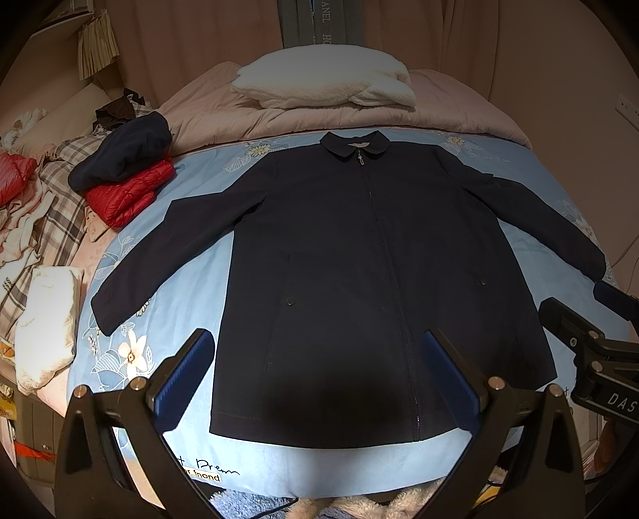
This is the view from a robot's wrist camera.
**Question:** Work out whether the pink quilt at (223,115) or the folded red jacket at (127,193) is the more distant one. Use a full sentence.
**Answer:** Out of the pink quilt at (223,115) and the folded red jacket at (127,193), the one further from the camera is the pink quilt.

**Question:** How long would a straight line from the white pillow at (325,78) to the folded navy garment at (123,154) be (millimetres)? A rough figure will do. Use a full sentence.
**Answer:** Going straight from the white pillow at (325,78) to the folded navy garment at (123,154) covers 519 mm.

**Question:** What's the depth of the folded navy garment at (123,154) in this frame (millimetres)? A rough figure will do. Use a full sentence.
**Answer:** The folded navy garment at (123,154) sits 367 mm from the camera.

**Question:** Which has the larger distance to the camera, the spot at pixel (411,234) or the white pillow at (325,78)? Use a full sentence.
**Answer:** Between the white pillow at (325,78) and the spot at pixel (411,234), the one that lies farther from the camera is the white pillow at (325,78).

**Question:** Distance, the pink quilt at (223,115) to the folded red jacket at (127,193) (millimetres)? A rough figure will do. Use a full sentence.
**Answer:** Between the pink quilt at (223,115) and the folded red jacket at (127,193), the distance is 338 mm.

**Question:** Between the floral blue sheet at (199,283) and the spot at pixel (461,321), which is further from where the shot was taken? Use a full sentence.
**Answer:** Ranking the spot at pixel (461,321) and the floral blue sheet at (199,283) by depth, the farther comes out as the floral blue sheet at (199,283).

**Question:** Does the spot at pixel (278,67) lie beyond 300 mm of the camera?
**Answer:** Yep

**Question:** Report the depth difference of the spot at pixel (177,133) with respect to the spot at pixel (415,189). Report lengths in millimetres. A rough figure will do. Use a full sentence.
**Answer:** The offset in depth of the spot at pixel (177,133) relative to the spot at pixel (415,189) is 115 mm.

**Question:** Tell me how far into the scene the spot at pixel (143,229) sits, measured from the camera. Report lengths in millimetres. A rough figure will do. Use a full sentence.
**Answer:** The z-distance from the camera to the spot at pixel (143,229) is 436 mm.

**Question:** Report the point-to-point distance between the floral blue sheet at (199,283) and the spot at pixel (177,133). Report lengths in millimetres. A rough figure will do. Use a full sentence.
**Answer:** Taking depth into account, the floral blue sheet at (199,283) and the spot at pixel (177,133) are 498 mm apart.

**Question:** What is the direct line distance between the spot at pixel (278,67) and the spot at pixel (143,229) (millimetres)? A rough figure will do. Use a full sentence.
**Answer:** The direct distance between the spot at pixel (278,67) and the spot at pixel (143,229) works out to 534 mm.

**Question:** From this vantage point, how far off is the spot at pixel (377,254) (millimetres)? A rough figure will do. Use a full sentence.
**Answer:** The camera is separated from the spot at pixel (377,254) by 358 mm.

